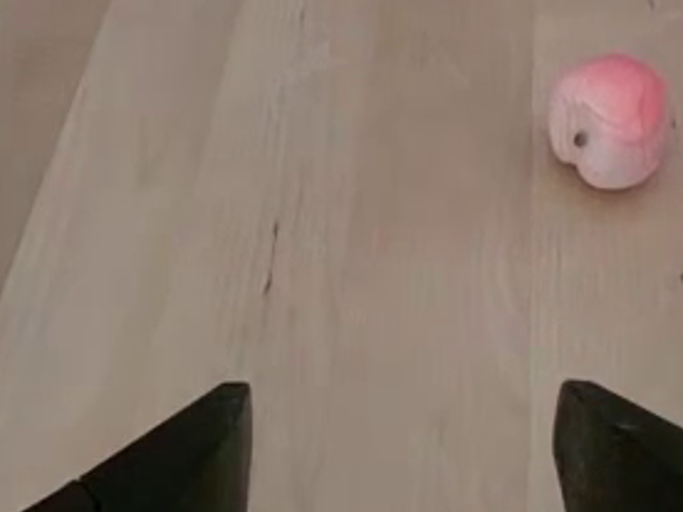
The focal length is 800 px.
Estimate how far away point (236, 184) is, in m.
0.223
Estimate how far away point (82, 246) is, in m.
0.220
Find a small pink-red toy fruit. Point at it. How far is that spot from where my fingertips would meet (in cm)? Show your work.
Where the fingertips would meet: pixel (410, 426), depth ≈ 11.0 cm
Small pink-red toy fruit: pixel (607, 102), depth ≈ 19.0 cm
Ahead = object depth - fingertip depth = 19.0 - 11.0 = 8.0 cm
Right of the fingertips ≈ 5.4 cm
Down from the fingertips ≈ -6.3 cm
Straight-line distance = √(ahead² + right² + down²) = √(8.0² + 5.4² + (-6.3)²) = 11.5 cm
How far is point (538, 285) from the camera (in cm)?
19.4
